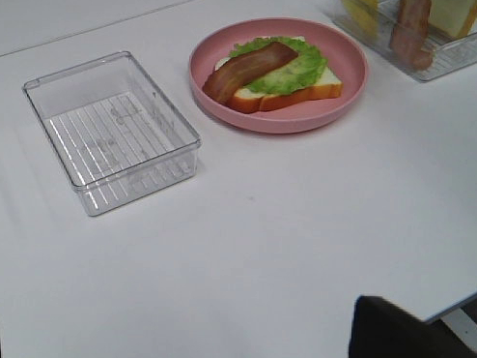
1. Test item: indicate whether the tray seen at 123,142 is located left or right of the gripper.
left
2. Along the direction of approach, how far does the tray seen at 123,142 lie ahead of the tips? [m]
0.430
